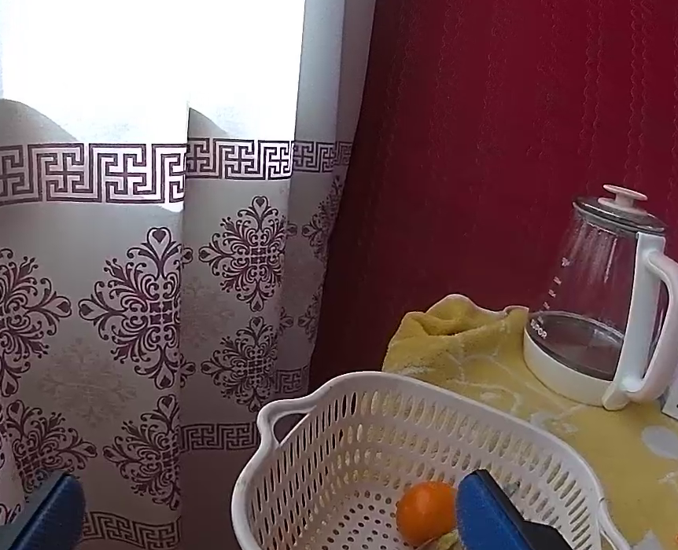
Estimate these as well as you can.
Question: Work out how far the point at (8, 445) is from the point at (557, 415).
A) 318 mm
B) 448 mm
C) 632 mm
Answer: B

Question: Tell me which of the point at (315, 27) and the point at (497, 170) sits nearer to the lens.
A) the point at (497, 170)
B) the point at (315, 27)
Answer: B

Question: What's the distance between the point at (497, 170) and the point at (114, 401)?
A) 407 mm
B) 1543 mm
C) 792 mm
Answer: C

